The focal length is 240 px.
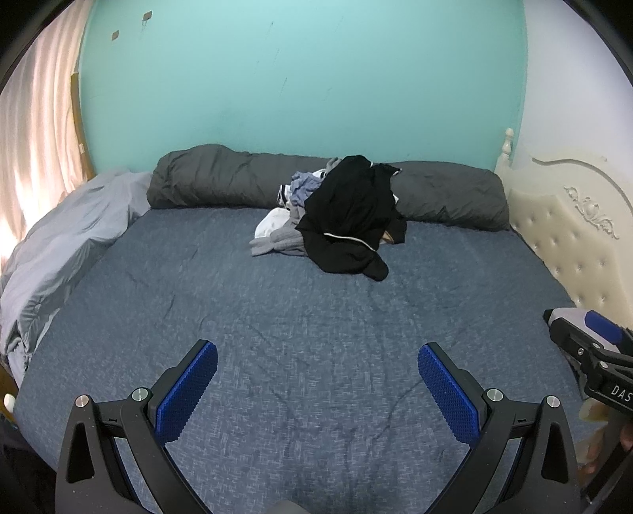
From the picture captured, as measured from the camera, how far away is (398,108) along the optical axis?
1.00 m

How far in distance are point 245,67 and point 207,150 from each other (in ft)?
1.56

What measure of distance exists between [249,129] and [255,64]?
36.4 centimetres

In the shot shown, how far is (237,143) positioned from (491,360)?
142.1 centimetres

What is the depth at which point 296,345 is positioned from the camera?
529 millimetres

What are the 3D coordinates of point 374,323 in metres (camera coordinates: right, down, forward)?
(0.144, 0.136, 0.596)

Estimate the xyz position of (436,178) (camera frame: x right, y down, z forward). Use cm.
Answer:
(56.5, -43.4, 100.2)

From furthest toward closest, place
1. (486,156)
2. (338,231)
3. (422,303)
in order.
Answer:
(486,156)
(338,231)
(422,303)

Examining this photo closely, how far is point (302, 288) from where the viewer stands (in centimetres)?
67.0

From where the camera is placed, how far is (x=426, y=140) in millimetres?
1092

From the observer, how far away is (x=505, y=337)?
55.2cm

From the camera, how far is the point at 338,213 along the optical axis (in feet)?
2.68

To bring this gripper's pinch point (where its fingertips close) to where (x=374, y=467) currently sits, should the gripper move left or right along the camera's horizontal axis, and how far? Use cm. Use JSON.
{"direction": "right", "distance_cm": 10.3}

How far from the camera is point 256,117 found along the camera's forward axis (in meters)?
1.04

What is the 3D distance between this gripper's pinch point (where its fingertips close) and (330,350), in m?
0.42

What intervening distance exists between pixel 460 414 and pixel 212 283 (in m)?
0.69

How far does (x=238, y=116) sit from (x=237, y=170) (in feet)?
1.19

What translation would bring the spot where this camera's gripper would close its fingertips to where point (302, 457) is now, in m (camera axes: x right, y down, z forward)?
(-0.027, 0.300, 0.210)

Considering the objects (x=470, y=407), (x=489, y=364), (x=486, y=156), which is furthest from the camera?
(x=486, y=156)

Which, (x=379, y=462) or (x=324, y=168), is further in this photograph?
(x=324, y=168)

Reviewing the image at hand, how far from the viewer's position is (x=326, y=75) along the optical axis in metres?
0.91

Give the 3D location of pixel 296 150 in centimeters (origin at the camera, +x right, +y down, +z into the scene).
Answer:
(-10.8, -62.2, 116.2)

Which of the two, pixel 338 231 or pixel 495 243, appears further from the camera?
pixel 495 243

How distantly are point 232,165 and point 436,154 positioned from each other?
1.07 meters

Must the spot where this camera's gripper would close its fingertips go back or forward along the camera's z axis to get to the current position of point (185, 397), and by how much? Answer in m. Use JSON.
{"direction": "back", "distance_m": 0.057}

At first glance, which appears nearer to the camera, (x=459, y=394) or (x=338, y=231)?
(x=459, y=394)

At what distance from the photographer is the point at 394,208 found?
94.7 centimetres
